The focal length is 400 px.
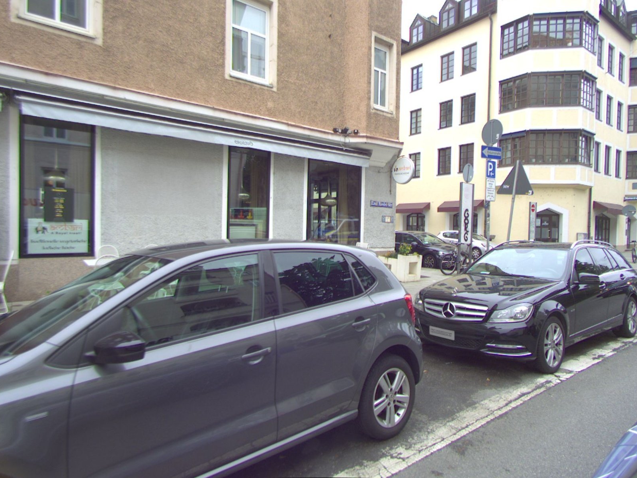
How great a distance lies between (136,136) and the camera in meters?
7.93

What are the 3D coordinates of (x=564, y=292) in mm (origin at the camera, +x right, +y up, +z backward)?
(2785, -584, -4436)

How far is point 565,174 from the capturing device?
872 inches

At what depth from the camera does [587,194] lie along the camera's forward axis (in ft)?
76.9

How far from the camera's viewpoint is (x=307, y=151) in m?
10.1

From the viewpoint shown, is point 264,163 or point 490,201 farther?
point 490,201

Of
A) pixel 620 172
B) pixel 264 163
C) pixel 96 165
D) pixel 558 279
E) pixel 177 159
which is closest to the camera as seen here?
pixel 558 279

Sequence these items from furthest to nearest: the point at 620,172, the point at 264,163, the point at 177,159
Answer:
the point at 620,172, the point at 264,163, the point at 177,159

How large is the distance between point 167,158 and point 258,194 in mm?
2621

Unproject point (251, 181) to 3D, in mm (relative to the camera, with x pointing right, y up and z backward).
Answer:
(-1736, 1438, -10241)

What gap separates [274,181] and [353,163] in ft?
8.42

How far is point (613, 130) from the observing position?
25624mm

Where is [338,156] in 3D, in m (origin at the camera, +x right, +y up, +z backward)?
(0.54, 2.15, -10.71)

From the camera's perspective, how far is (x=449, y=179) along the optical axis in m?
27.2

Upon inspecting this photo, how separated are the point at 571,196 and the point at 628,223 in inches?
371

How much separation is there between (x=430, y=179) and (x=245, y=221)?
21.5 m

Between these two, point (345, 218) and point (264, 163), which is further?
point (345, 218)

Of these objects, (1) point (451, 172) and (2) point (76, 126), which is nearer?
(2) point (76, 126)

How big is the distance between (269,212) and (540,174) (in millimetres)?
18974

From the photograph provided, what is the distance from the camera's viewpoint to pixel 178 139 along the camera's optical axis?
8.44m

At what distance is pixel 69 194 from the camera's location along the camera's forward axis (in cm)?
728

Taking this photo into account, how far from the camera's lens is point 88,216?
759 cm

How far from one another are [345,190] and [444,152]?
18279mm
